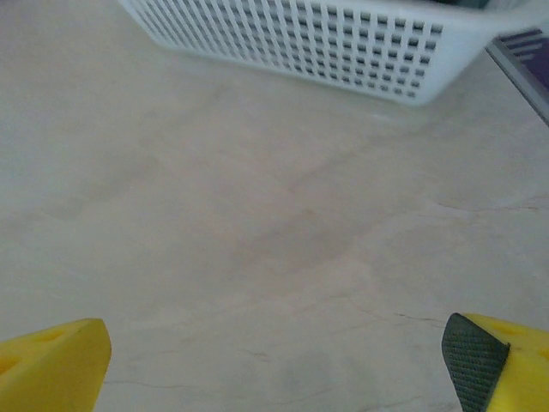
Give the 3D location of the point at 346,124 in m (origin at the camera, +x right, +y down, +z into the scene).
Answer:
(0.064, -0.068, 0.280)

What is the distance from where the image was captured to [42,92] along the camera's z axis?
0.33m

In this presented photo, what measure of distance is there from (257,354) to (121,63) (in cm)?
30.8

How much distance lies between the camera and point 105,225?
0.26 m

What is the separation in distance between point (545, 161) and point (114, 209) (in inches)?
12.97

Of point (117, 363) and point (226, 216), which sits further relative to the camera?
point (226, 216)

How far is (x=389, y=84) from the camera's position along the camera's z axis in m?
0.26

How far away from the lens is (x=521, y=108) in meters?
0.27

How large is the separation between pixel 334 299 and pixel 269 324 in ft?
0.15

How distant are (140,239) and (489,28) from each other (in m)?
0.26

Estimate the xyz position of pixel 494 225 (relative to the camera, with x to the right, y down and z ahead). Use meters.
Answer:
(0.154, 0.012, 0.230)

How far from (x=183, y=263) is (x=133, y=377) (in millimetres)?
76

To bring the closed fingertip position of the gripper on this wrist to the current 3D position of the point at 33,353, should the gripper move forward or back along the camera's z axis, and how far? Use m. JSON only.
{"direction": "back", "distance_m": 0.022}

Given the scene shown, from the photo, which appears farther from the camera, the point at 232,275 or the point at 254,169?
the point at 254,169

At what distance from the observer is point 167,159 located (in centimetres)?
28.2

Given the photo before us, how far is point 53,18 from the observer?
38.9 centimetres

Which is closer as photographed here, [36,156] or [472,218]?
[472,218]

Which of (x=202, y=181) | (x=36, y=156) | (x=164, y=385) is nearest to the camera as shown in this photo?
(x=164, y=385)

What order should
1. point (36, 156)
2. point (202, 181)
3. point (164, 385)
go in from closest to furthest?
point (164, 385)
point (202, 181)
point (36, 156)

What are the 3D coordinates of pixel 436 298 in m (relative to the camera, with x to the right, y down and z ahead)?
(0.105, 0.058, 0.213)

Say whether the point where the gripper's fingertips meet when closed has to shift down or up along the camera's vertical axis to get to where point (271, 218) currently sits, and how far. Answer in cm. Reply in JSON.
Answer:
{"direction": "up", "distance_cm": 2.7}

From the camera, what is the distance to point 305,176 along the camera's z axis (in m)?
0.26

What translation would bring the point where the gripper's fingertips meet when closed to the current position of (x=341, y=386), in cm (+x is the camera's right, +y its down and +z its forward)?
(4.0, 7.0, 10.3)

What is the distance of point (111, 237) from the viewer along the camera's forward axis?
0.25m

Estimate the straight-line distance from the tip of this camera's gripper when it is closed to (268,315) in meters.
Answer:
0.13

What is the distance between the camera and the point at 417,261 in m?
0.22

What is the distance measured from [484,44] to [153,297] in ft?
0.85
